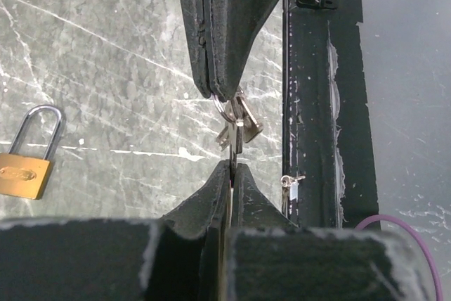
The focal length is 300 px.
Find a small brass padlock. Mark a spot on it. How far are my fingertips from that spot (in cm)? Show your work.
Where the fingertips would meet: at (236, 169), depth ≈ 14.9 cm
Small brass padlock: at (18, 177), depth ≈ 33.8 cm
Forward = object depth − fingertip depth = 33.8 − 14.9 = 18.9 cm
Right of the fingertips ≈ -25.3 cm
Down from the fingertips ≈ 3.1 cm
Distance = √(forward² + right² + down²) = √(18.9² + (-25.3)² + 3.1²) = 31.7 cm
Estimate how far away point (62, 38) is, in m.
0.418
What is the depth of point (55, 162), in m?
0.363
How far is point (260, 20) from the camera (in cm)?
11.7
